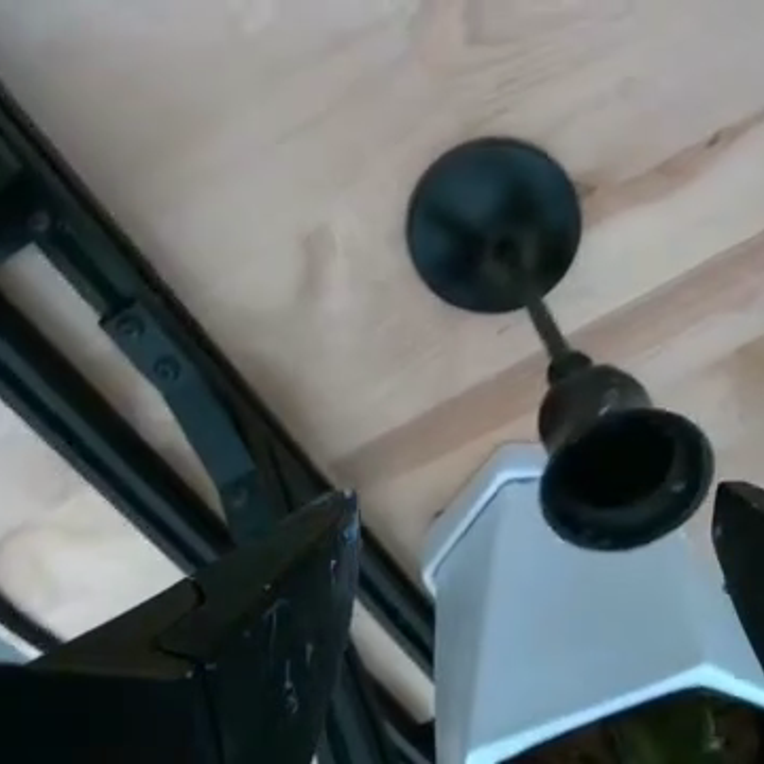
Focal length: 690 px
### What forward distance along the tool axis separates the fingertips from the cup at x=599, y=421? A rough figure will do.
3 cm.

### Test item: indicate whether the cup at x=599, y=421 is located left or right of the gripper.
Right, judging by the image.

